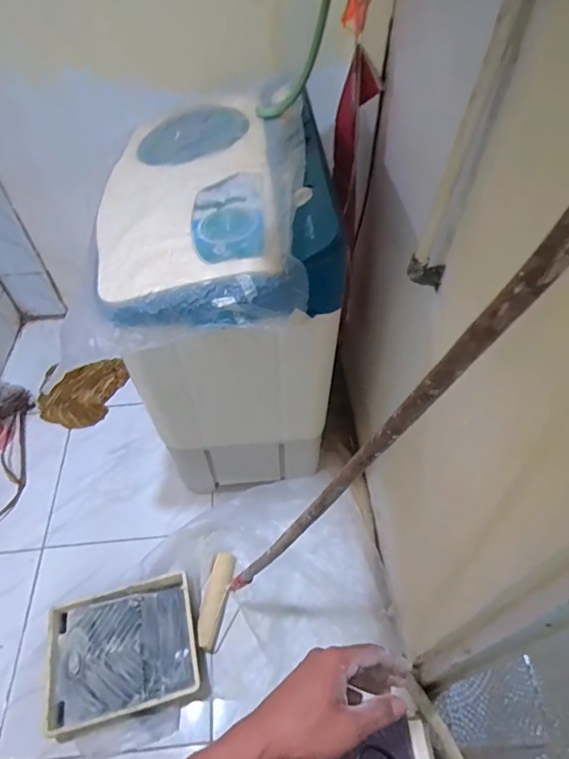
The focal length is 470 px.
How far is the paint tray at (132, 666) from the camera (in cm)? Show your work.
Endpoints: (48, 678), (194, 633)
Real size: about 38.7 cm
Size in pixels = sqrt((194 - 48)^2 + (678 - 633)^2) = 153 px
Distance = focal length * real size / size in pixels = 470 * 38.7 / 153 = 118.9 cm
